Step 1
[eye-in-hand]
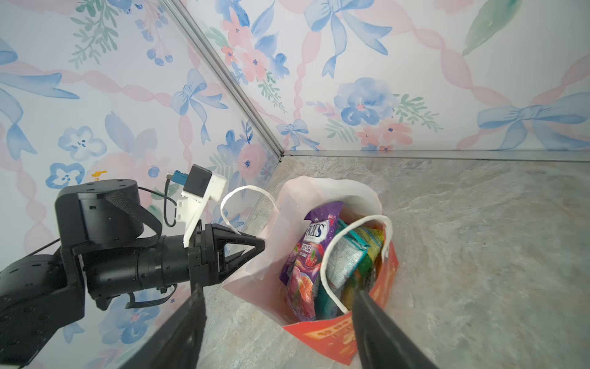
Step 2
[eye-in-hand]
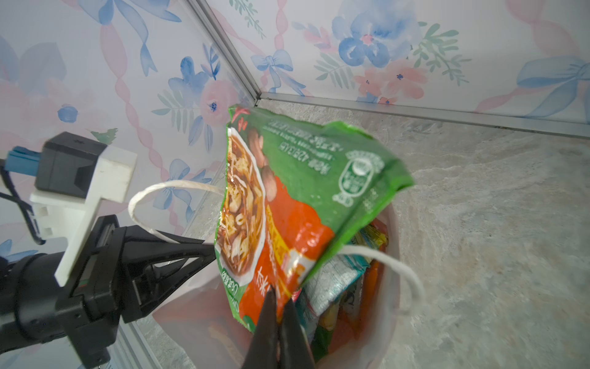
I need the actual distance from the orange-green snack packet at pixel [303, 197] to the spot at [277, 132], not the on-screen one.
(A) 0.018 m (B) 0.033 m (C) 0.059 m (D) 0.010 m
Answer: B
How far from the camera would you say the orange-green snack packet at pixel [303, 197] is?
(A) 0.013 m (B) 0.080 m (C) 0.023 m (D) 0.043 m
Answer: B
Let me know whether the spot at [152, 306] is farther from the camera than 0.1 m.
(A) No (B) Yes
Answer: B
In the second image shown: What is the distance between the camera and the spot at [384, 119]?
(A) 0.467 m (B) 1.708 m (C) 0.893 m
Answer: A
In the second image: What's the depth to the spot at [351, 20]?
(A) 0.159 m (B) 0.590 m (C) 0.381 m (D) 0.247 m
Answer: C
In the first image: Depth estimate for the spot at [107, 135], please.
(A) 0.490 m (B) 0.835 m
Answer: A
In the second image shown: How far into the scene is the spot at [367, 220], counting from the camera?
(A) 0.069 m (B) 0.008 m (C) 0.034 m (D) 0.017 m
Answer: A
